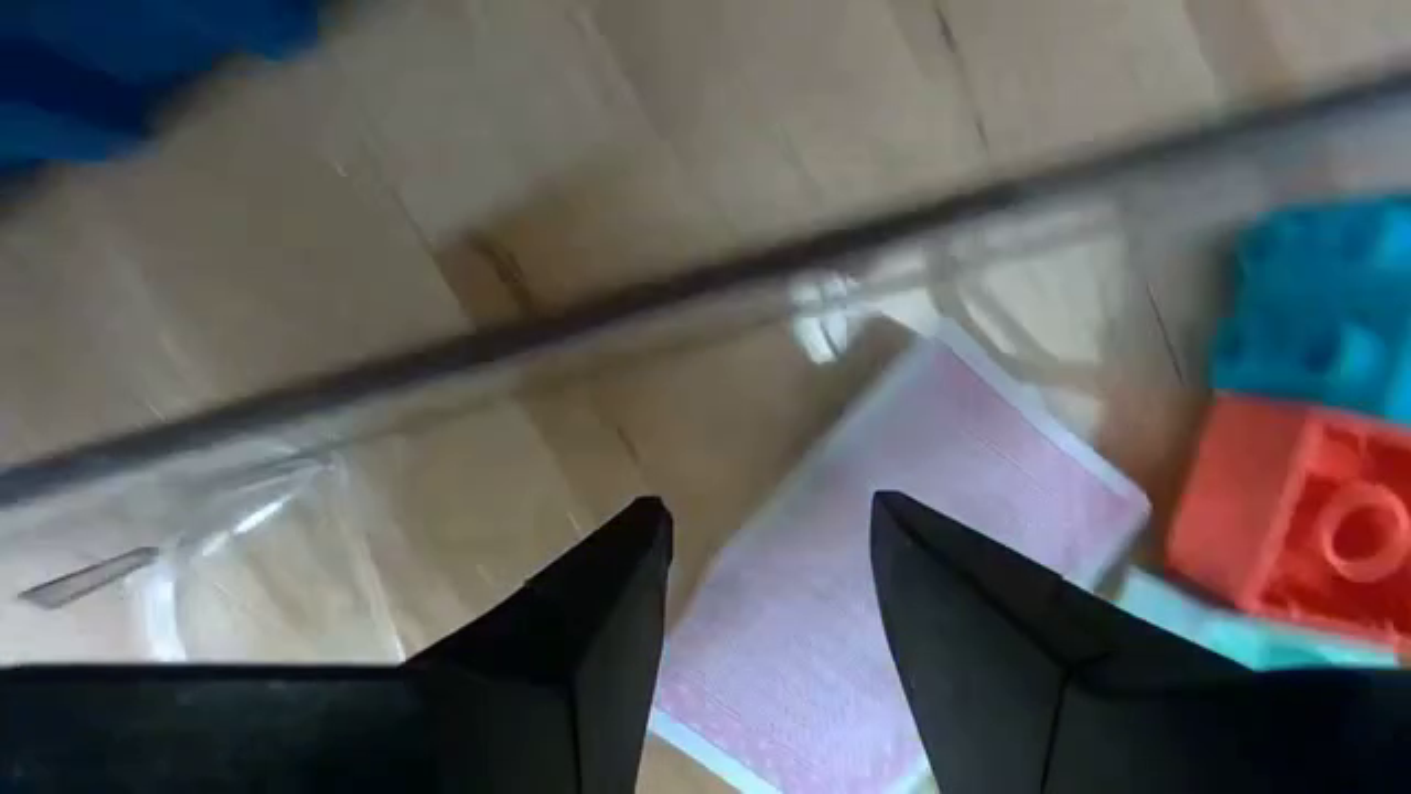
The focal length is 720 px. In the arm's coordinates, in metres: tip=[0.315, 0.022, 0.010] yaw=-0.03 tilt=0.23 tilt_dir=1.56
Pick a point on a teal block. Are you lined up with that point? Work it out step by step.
Teal block: at (1323, 296)
Going straight down, the gripper lands at: (767, 496)
Error right in the picture ≈ 0.091 m
Error up in the picture ≈ 0.035 m
Picture right, in the arm's axes = (cos(yaw), sin(yaw)) = (cos(-0.03), sin(-0.03)) = (1.000, -0.030)
Picture up, in the arm's axes = (-sin(yaw), cos(yaw)) = (0.030, 1.000)
Move = error right · picture right + error up · picture up = 0.091 · (1.000, -0.030) + 0.035 · (0.030, 1.000) = (0.092, 0.032) m
Target = tip + move = (0.315, 0.022) + (0.092, 0.032) = (0.407, 0.054) m
Length of the move = √(0.092² + 0.032²) = 0.097 m
Lined up (within 0.02 m)? 0.097 ≥ 0.02, so no
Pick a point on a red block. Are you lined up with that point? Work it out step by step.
Red block: at (1301, 530)
Going straight down, the gripper lands at: (767, 496)
Error right in the picture ≈ 0.087 m
Error up in the picture ≈ -0.003 m
Picture right, in the arm's axes = (cos(yaw), sin(yaw)) = (cos(-0.03), sin(-0.03)) = (1.000, -0.030)
Picture up, in the arm's axes = (-sin(yaw), cos(yaw)) = (0.030, 1.000)
Move = error right · picture right + error up · picture up = 0.087 · (1.000, -0.030) + (-0.003) · (0.030, 1.000) = (0.087, -0.006) m
Target = tip + move = (0.315, 0.022) + (0.087, -0.006) = (0.402, 0.016) m
Length of the move = √(0.087² + (-0.006)²) = 0.087 m
Lined up (within 0.02 m)? 0.087 ≥ 0.02, so no
